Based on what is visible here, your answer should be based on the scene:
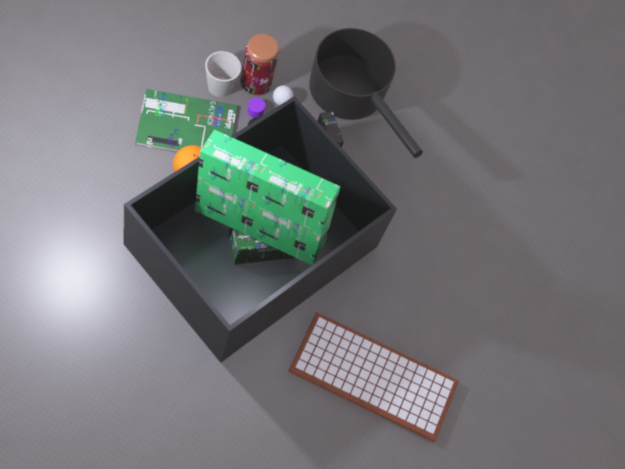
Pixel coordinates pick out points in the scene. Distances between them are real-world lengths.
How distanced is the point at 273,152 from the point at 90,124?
0.374 meters

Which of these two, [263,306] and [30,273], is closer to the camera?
[263,306]

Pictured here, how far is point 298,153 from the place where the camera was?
2133 millimetres

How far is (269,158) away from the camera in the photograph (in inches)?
73.07

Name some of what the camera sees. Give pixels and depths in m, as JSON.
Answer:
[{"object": "pot", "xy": [356, 74], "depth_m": 2.274}, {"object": "cylinder", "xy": [256, 107], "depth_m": 2.170}]

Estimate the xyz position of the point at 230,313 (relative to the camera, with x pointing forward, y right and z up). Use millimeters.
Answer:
(1991, -156, -149)

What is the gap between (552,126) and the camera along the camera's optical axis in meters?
2.307

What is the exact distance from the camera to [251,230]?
77.38 inches

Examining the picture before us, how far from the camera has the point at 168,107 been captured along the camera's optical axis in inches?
84.66

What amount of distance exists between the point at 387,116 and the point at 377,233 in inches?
10.35

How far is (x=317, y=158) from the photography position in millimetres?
2076

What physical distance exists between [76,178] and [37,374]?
0.404 m

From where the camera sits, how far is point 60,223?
2.015 meters

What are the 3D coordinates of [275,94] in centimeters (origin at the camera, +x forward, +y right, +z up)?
(218.5, -7.7, 29.1)

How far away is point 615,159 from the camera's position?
229.7cm

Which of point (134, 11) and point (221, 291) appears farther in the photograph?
point (134, 11)

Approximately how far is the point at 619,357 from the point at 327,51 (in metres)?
0.874

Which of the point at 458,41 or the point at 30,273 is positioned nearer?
the point at 30,273
